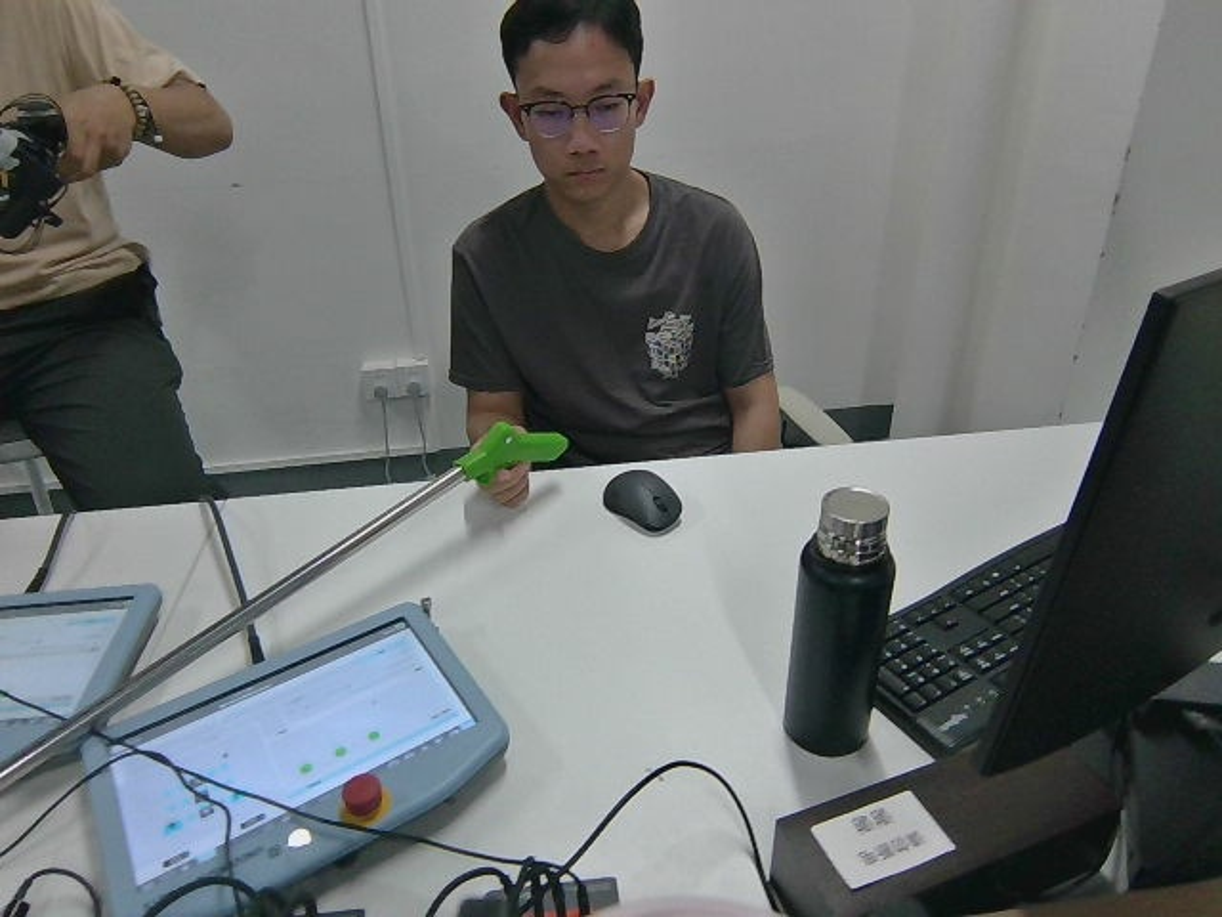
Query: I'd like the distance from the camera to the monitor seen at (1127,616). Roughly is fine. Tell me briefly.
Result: Measured from the camera, the monitor seen at (1127,616) is 50cm away.
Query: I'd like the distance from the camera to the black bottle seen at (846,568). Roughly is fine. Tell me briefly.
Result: Measured from the camera, the black bottle seen at (846,568) is 64cm away.
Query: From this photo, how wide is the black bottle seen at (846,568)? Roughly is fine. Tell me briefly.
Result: The black bottle seen at (846,568) is roughly 7cm across.
